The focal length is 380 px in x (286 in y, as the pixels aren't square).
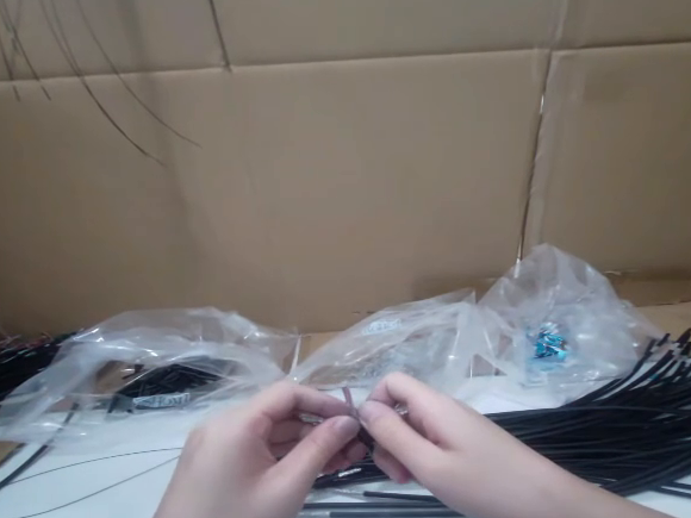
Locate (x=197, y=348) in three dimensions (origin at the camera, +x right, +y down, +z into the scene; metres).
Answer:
(-0.149, 0.122, 0.376)

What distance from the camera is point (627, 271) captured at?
0.574 meters

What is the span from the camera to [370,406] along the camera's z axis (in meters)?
0.173

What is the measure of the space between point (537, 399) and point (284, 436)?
1.073 feet

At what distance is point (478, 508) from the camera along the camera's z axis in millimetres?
122

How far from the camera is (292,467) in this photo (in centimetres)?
14.2

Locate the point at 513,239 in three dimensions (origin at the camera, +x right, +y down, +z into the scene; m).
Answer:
(0.248, -0.034, 0.556)

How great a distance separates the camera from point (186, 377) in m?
0.482

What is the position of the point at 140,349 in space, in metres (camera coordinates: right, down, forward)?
(-0.202, 0.121, 0.371)

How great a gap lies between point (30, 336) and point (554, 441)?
784 mm

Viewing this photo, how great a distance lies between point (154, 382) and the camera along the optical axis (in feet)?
1.560

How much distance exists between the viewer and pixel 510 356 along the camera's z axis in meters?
0.420

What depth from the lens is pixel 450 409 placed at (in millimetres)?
155

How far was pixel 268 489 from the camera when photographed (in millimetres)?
130
